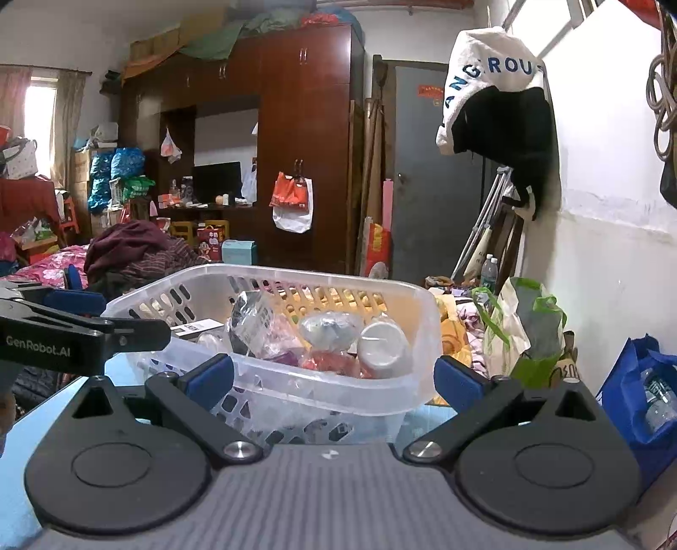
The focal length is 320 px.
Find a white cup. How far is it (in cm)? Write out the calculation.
Pixel: (383, 349)
Endpoints: (357, 354), (409, 344)
Apparent size = sqrt((409 - 357)**2 + (354 - 344)**2) = 53 px
True size ~ 4.2 cm
Depth = focal length * true size / apparent size = 320 * 4.2 / 53 = 25.4 cm
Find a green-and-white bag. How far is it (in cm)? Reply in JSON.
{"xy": [525, 334], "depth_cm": 60.8}
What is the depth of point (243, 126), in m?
2.804
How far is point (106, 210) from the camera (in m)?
2.483
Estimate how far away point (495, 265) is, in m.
1.401
